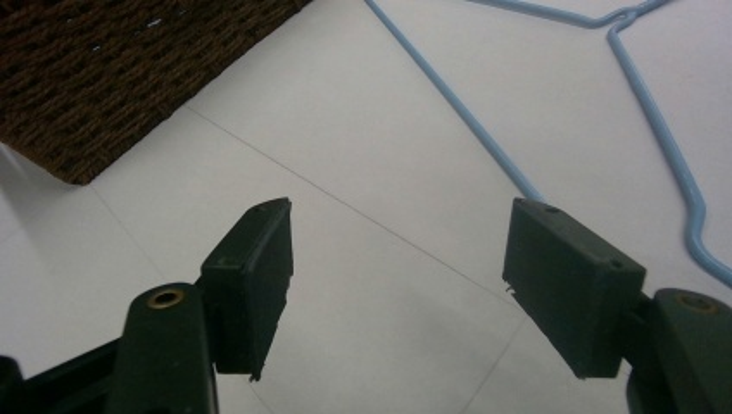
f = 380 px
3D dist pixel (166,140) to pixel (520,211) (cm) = 27
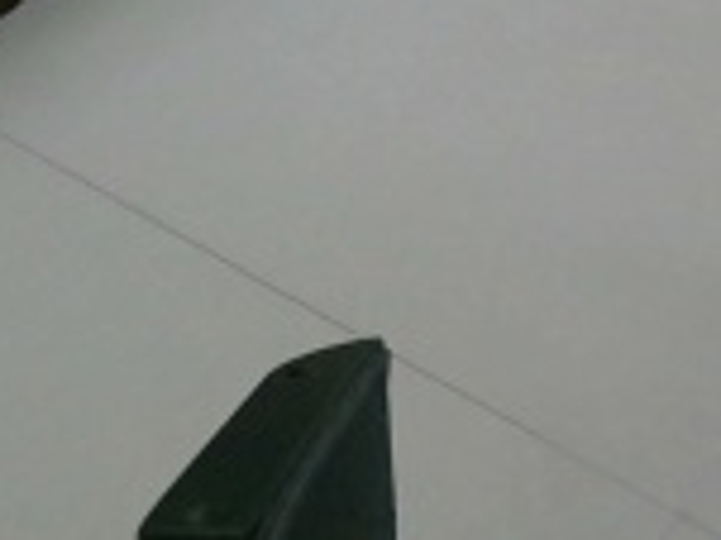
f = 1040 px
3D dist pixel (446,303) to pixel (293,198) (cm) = 6
